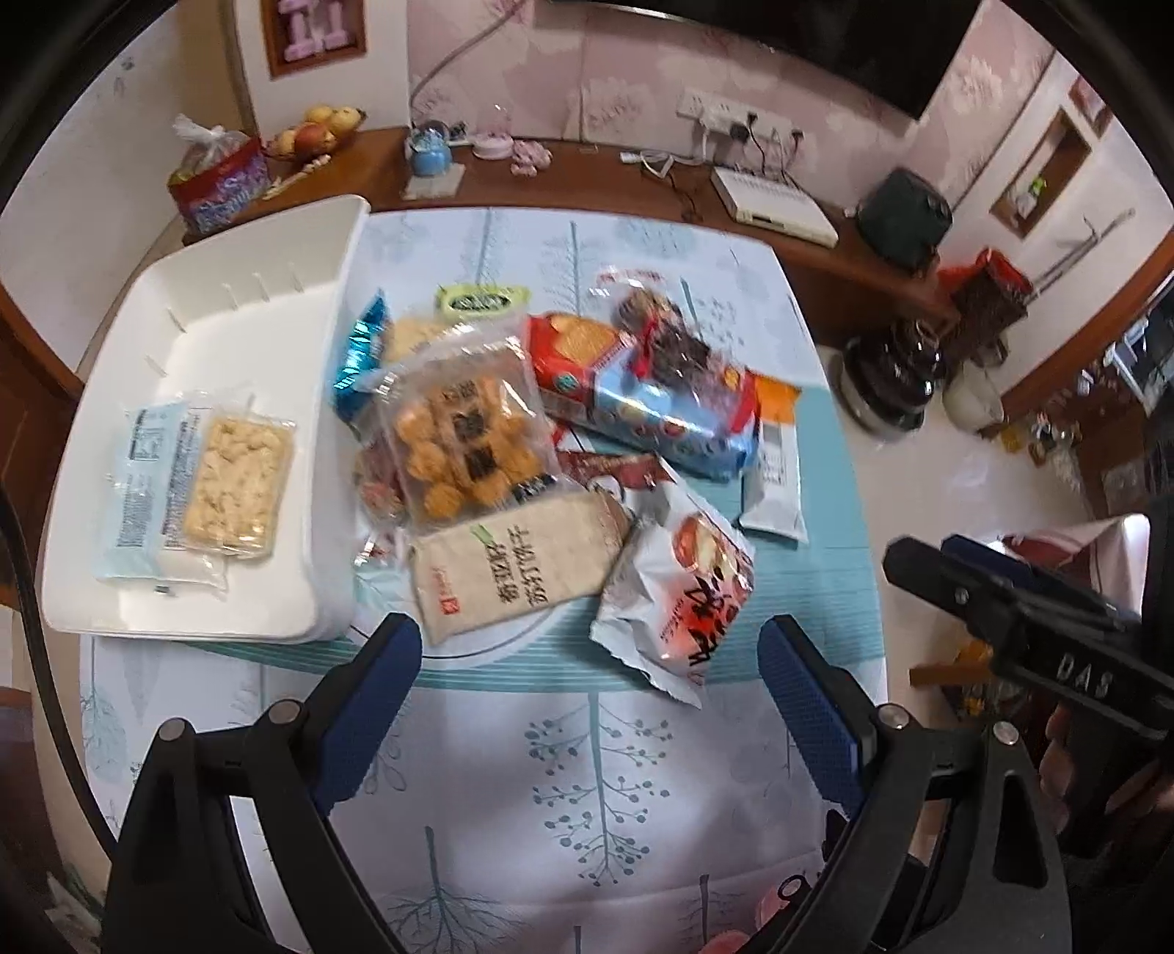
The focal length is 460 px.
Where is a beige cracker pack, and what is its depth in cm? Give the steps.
Position in the image: (514, 566)
Edge pixels: (413, 594), (632, 522)
Apparent size = √((632 - 413)² + (594 - 522)²) = 231 px
Actual size ≈ 13.1 cm
Depth = focal length · actual size / apparent size = 460 · 13.1 / 231 = 26.1 cm
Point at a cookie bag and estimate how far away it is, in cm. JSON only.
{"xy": [463, 434], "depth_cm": 23.9}
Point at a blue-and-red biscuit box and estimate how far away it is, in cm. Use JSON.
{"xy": [661, 412], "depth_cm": 26.6}
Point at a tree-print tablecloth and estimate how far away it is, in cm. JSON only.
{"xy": [602, 771], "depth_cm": 22.5}
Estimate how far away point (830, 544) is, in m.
0.296
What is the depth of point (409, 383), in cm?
23.1
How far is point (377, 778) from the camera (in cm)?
20.6
